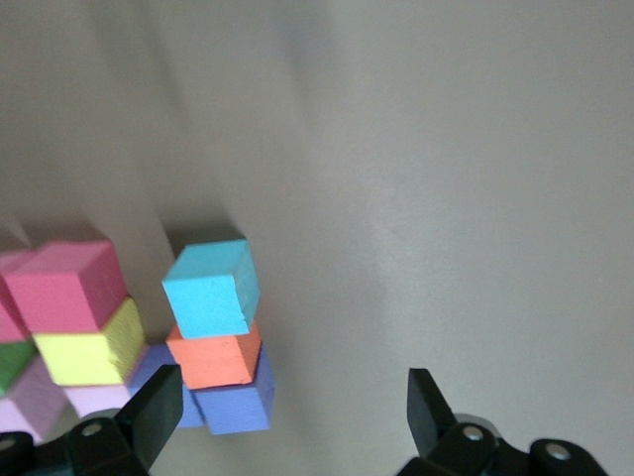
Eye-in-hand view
How far apart are the fingertips and the light blue block at pixel <210, 285> (centimetres)?
Estimated at 16.0 cm.
What advance is still needed to bring the fingertips level with the pink block at pixel <69, 288> (centimetres)?
Close to 14.7 cm.
What horizontal-and-vertical displacement aligns the gripper with the purple block at pixel <234, 409> (centimetres)?
Shift 7.2 cm left and 11.4 cm down.
Find the gripper displacement, left-right and up-down in the camera view, that aligns it with the pink block at pixel <69, 288>. In centimetres, please.
Move the gripper 19.4 cm left and 1.2 cm up.
How far forward until the jaws are level with the purple block at pixel <234, 409> (centimetres)?
19.1 cm.
